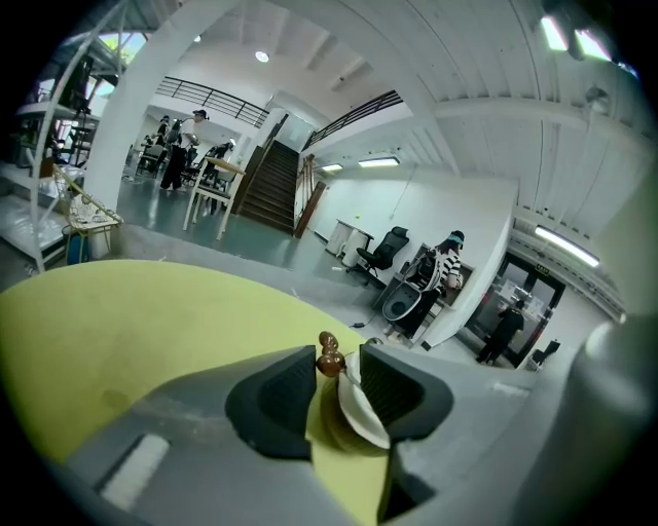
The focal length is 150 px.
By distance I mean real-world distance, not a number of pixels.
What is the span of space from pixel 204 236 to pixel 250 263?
1.668ft

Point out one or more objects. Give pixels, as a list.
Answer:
- cup (356, 413)

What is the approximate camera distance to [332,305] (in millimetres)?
1869

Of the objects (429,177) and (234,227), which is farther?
(429,177)

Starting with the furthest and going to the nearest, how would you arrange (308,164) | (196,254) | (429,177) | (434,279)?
(308,164)
(429,177)
(434,279)
(196,254)

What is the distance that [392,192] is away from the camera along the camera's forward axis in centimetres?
281.8

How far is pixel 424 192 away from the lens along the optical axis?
2.286 meters

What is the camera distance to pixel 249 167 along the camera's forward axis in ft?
7.157

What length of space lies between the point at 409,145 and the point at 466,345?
4.182 m

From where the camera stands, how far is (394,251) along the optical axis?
7.716 feet

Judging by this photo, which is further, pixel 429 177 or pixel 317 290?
pixel 429 177

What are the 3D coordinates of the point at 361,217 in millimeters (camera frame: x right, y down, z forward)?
(647, -1055, 3316)

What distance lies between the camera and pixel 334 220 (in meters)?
4.014

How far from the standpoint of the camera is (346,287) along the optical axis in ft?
6.427

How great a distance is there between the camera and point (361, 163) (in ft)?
9.761

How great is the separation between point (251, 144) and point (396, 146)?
8.484ft

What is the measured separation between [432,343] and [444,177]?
258.8cm

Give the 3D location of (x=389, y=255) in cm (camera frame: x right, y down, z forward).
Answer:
(89.7, -15.1, 235.7)
